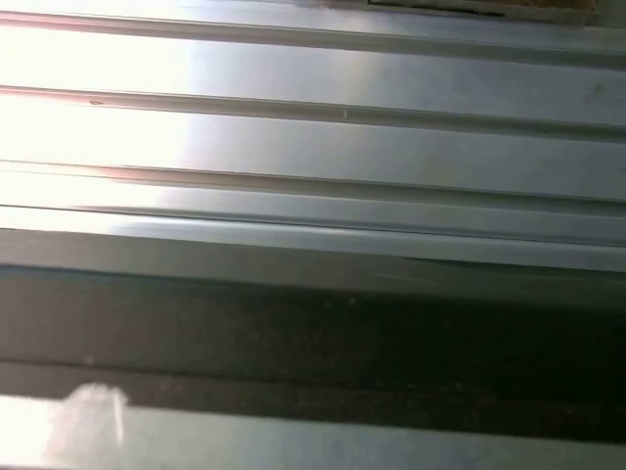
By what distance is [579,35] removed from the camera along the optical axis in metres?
0.210

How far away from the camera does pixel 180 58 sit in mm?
211

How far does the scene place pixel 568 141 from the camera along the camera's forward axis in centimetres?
21.2

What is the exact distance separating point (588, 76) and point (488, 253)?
0.110 metres

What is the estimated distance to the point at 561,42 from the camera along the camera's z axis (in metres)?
0.210

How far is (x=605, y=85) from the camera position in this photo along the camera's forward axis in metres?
0.210

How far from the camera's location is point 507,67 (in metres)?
0.210

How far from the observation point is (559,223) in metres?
0.219

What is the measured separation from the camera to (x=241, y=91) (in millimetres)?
212

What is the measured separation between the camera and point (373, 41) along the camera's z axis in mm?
211

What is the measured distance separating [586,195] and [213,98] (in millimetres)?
215

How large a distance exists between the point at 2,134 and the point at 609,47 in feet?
1.117

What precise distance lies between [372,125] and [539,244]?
116 mm

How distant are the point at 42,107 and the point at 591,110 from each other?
0.305m

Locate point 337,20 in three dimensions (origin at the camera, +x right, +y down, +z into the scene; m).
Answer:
(0.014, -0.121, 0.211)

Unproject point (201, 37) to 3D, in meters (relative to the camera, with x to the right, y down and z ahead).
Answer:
(-0.062, -0.111, 0.211)

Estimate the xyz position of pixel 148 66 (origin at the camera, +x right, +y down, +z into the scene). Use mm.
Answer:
(-91, -96, 211)

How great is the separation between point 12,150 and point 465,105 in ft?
0.836
